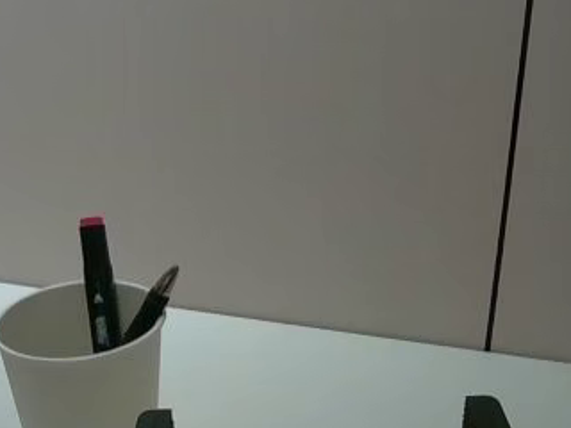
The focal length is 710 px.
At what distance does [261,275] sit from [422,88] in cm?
21.5

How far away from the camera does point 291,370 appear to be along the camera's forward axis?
560 millimetres

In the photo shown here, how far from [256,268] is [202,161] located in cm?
10.4

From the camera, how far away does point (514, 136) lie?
1.681 ft

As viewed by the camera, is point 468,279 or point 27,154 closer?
point 468,279

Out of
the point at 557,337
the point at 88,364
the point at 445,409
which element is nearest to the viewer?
the point at 88,364

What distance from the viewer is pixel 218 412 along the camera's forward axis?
1.680 feet

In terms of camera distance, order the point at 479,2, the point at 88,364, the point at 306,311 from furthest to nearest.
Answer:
1. the point at 306,311
2. the point at 479,2
3. the point at 88,364

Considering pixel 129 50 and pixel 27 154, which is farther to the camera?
pixel 27 154

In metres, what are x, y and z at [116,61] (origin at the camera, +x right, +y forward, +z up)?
(-0.136, 0.573, 0.124)

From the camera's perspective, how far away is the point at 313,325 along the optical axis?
2.032ft

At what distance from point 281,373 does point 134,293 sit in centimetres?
17.6

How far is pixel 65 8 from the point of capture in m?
0.567

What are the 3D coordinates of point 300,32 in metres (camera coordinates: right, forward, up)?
(0.012, 0.523, 0.135)

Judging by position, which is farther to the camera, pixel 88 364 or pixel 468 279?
pixel 468 279

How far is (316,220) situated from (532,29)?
22.0 cm

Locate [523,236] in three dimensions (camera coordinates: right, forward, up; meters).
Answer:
(0.184, 0.538, -0.017)

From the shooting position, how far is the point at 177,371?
56.1 cm

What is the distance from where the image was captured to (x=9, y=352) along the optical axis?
0.356 meters

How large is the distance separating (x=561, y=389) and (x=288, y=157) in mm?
279

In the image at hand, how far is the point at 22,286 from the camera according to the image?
2.268 feet

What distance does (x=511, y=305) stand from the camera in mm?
563

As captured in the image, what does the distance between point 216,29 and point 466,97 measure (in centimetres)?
19.5
